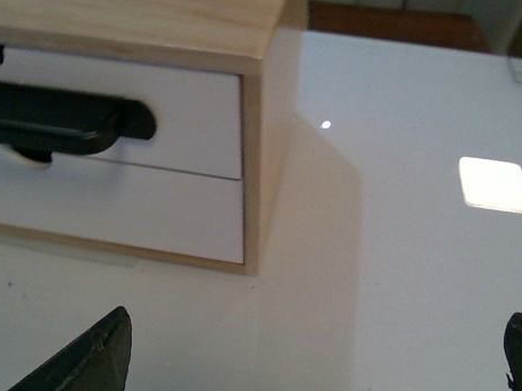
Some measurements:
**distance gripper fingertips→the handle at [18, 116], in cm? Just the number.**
25.0

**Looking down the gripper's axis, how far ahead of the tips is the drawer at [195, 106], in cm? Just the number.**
19.2

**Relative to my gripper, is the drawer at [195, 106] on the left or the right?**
left

